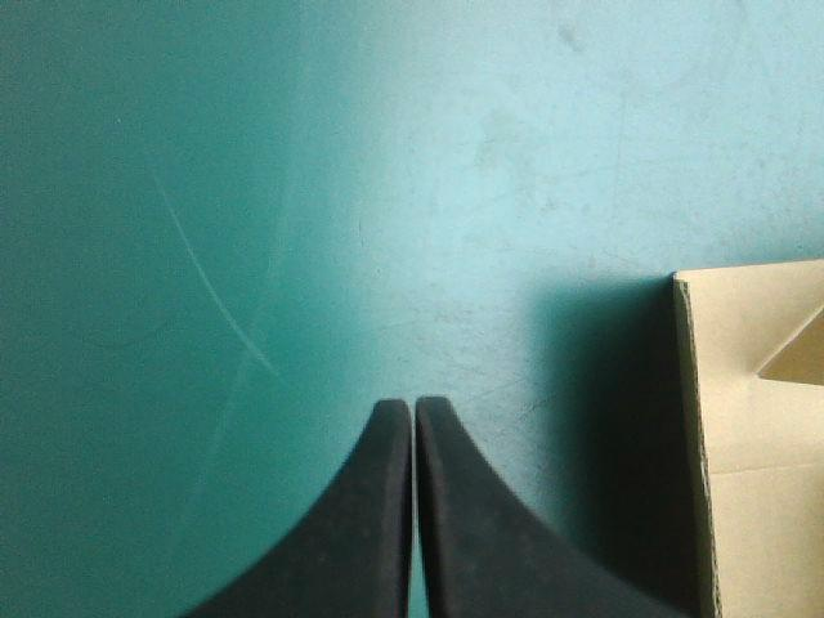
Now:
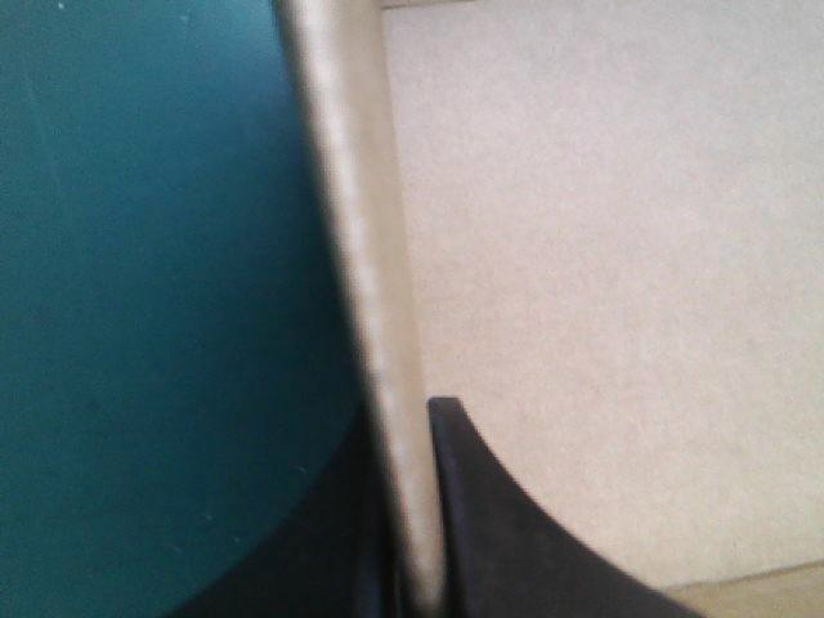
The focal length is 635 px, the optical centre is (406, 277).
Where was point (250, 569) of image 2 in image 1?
on the gripper
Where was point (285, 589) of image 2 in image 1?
on the gripper
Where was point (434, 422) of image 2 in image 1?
on the gripper
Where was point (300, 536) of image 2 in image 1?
on the gripper
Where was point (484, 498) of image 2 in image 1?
on the gripper
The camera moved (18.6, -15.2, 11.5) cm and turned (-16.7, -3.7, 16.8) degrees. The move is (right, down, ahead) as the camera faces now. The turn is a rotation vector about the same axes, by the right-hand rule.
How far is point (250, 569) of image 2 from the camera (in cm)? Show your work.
Same point in image 1: it moves with the camera, so can't triangulate
Estimated depth ≈ 6.7 cm
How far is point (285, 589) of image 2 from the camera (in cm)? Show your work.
Same point in image 1: it moves with the camera, so can't triangulate
Estimated depth ≈ 6.3 cm
